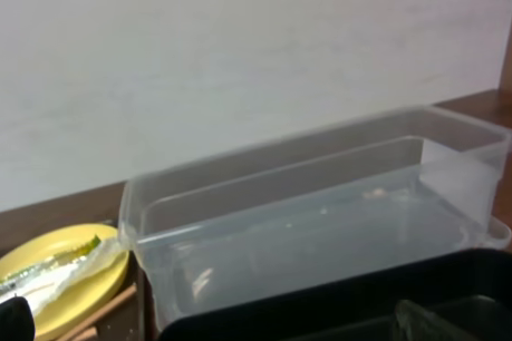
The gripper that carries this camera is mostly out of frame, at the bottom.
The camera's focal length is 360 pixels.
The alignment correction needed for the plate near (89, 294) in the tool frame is 4.8 in left and 6.8 in down.
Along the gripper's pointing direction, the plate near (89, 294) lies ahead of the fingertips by 8.8 in.
